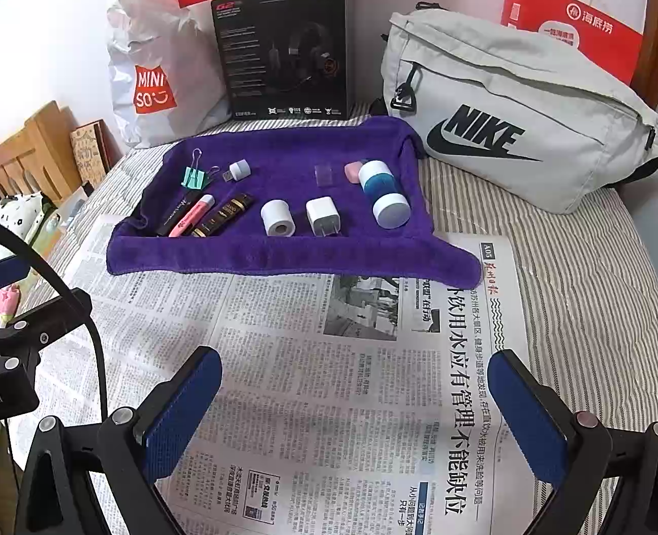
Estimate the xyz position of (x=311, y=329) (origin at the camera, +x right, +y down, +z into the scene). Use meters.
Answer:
(-0.015, 0.051, 0.256)

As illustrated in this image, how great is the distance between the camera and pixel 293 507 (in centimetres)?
16.8

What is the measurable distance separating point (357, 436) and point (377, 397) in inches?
1.31

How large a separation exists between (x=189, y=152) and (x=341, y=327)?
34.3cm

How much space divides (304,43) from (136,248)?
1.178 ft

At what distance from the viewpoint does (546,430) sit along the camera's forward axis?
59mm

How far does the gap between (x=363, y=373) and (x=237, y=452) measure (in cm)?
11.5

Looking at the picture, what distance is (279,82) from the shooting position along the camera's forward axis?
0.43 meters

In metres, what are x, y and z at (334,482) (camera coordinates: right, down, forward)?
(0.001, 0.148, 0.178)

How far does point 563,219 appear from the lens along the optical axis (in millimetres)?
314

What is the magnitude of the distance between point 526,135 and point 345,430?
13.49 inches

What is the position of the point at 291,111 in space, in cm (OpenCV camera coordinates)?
(-6.6, -25.9, 47.4)

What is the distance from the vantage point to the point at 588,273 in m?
0.26

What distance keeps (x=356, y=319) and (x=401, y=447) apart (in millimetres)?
111

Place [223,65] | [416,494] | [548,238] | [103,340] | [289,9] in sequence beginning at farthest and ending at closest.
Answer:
[223,65] > [289,9] > [548,238] > [103,340] > [416,494]

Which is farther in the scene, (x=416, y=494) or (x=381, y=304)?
(x=381, y=304)

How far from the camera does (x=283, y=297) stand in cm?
27.8

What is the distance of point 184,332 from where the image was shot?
260 mm

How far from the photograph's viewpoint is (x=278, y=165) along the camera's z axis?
39.4 centimetres

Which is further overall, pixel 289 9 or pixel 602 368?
pixel 289 9

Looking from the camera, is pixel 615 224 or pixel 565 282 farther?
pixel 615 224

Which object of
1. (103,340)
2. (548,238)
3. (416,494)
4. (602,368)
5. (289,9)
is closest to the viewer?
(416,494)

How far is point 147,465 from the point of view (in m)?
0.06
